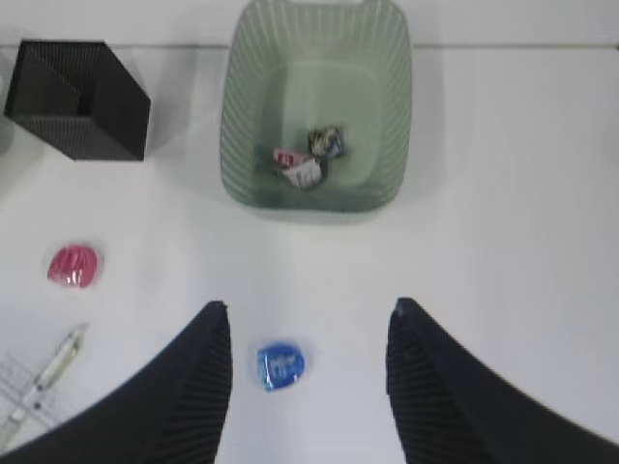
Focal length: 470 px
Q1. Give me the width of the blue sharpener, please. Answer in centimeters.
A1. 4.2

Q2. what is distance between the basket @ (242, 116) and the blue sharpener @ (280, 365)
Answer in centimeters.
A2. 22.9

